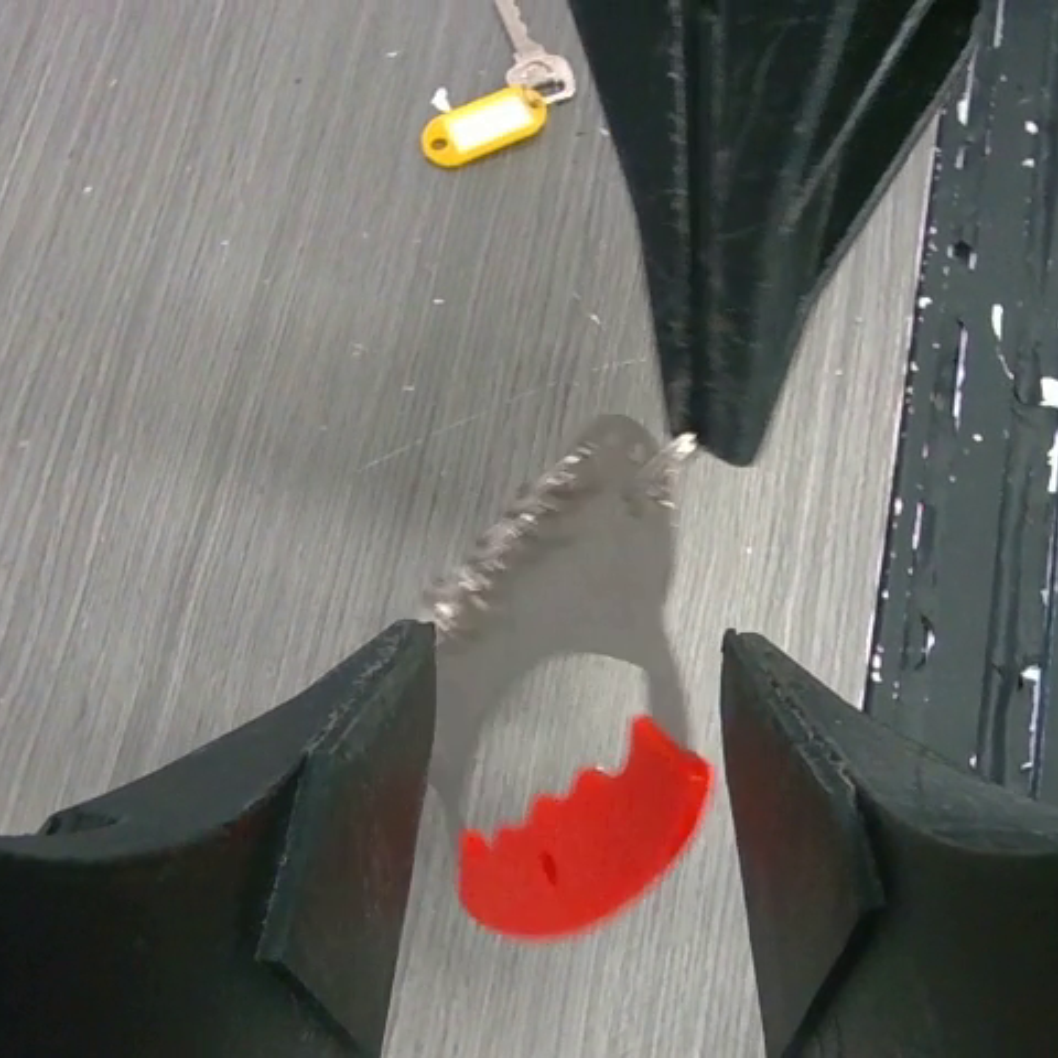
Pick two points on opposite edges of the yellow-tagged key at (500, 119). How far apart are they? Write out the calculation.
Physical size ≈ 4.9 cm
Edge pixels: (424, 150), (544, 102)
Size in pixels = √((544 − 424)² + (150 − 102)²) = 129 px
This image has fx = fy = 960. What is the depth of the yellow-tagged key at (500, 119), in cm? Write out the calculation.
Depth = focal length × physical size ÷ size in pixels = 960 × 4.9 ÷ 129 = 36.5 cm
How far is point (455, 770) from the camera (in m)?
0.303
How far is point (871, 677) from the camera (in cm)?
32.3
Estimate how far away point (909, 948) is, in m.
0.062
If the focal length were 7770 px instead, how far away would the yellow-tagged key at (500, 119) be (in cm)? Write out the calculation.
Depth = focal length × physical size ÷ size in pixels = 7770 × 4.9 ÷ 129 = 295.1 cm
